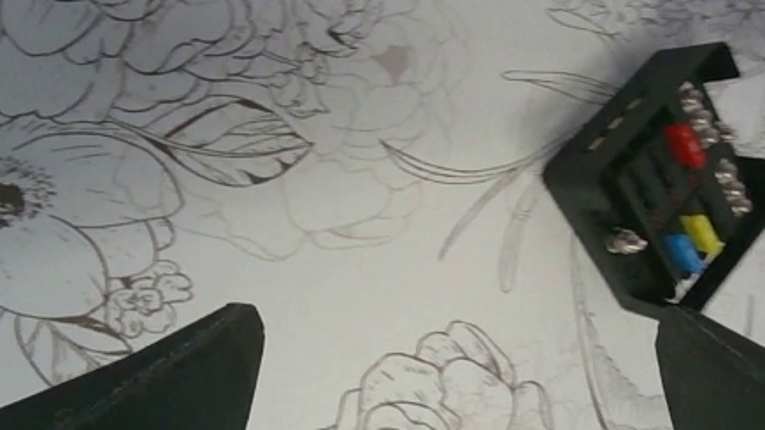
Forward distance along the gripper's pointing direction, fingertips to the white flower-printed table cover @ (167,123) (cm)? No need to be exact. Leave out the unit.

7

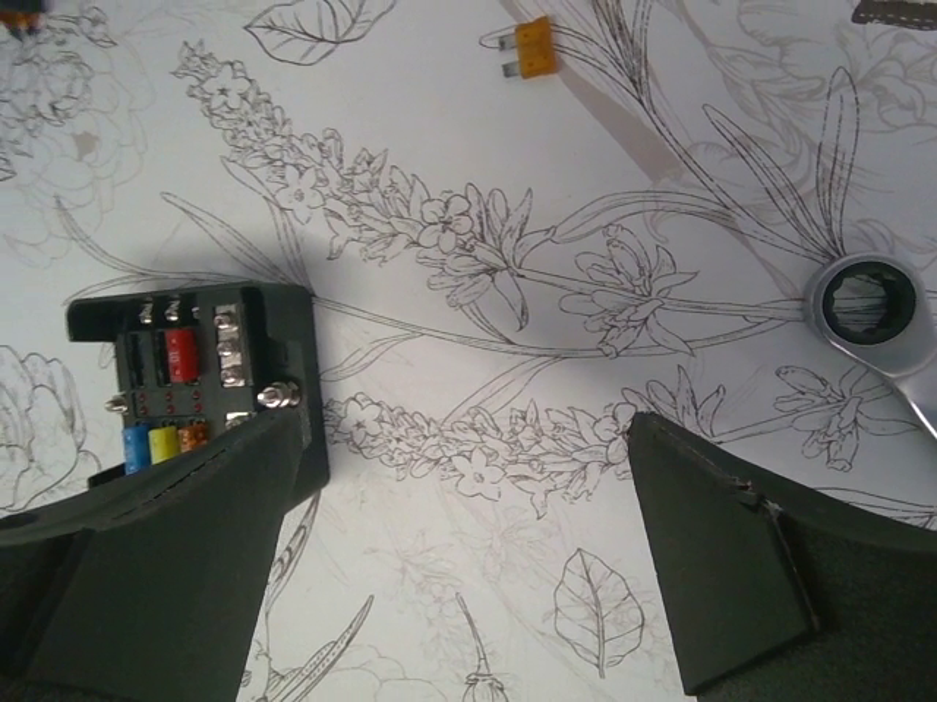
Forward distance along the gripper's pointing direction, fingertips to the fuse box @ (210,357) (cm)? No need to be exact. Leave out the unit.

5

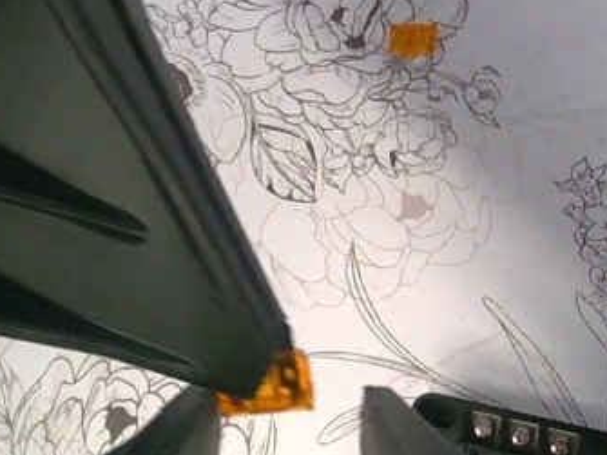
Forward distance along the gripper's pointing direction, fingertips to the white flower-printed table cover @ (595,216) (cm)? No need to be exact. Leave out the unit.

11

